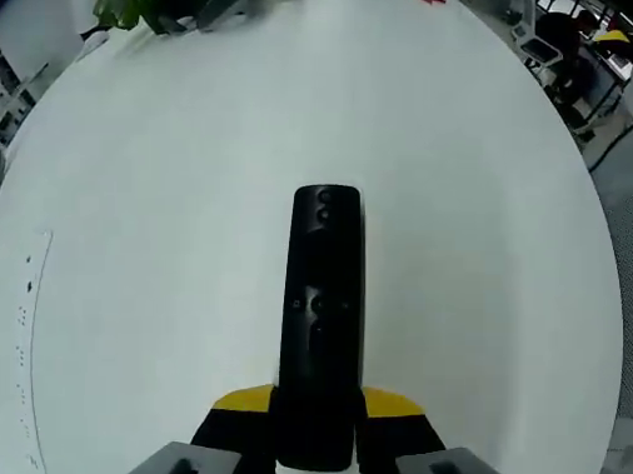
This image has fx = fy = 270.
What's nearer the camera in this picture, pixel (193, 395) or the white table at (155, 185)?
Pixel (193, 395).
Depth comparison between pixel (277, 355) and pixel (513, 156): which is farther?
Pixel (513, 156).
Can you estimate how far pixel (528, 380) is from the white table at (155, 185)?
12 inches.
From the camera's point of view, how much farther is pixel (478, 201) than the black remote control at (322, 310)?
2 inches.
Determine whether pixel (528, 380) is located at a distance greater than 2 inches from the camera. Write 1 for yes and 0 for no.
1
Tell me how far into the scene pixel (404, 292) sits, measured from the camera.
6 inches.
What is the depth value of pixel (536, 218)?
6 inches.
